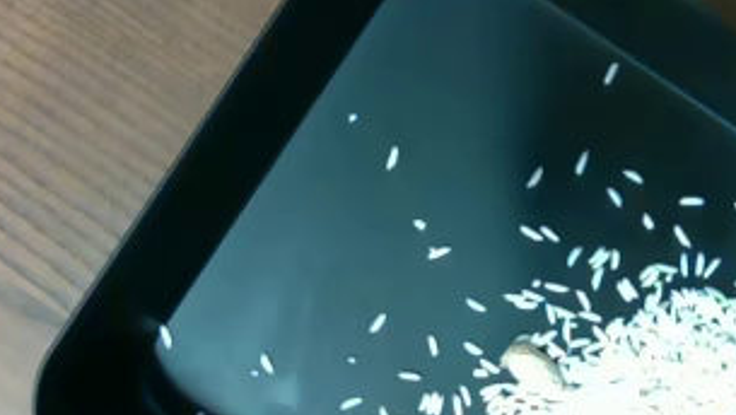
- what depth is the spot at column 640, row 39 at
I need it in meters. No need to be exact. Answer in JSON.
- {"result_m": 0.21}
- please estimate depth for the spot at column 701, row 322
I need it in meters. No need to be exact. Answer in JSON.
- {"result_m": 0.22}
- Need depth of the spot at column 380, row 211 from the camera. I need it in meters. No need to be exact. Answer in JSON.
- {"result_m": 0.23}
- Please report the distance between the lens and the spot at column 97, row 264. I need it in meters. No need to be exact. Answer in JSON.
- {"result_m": 0.25}
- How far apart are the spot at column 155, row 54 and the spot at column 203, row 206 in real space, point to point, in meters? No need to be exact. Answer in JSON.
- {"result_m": 0.05}
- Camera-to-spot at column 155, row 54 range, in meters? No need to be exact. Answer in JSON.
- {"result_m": 0.25}
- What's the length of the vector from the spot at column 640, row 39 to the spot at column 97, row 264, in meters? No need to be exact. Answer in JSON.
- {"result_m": 0.17}
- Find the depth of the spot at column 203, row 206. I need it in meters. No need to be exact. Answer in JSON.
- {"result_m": 0.23}
